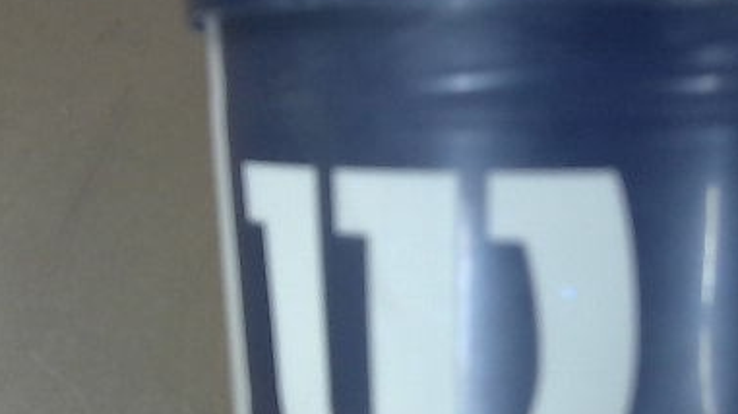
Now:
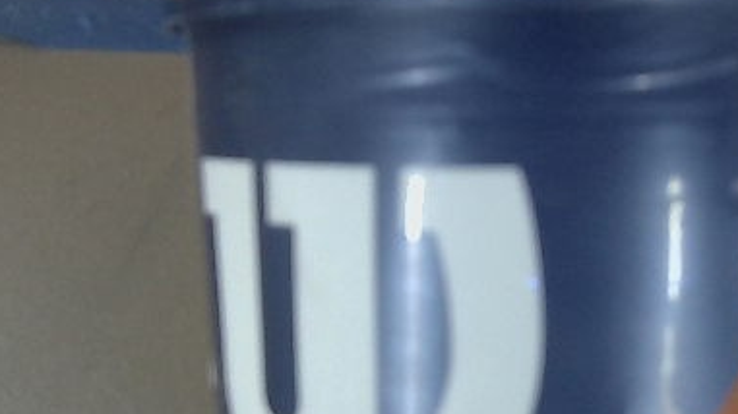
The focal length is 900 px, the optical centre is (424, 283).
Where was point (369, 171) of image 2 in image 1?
moved
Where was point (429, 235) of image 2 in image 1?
moved
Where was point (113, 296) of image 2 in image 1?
[54, 261]
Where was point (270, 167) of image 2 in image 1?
moved
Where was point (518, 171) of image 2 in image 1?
moved
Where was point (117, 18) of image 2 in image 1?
out of view
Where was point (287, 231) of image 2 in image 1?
moved
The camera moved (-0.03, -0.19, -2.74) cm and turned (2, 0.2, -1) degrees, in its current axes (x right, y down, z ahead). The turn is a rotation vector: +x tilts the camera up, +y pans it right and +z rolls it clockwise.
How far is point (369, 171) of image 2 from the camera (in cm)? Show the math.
Match in image 1: it moved, so can't triangulate
Depth ≈ 13.7 cm
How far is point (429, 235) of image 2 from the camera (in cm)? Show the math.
Match in image 1: it moved, so can't triangulate
Depth ≈ 13.5 cm
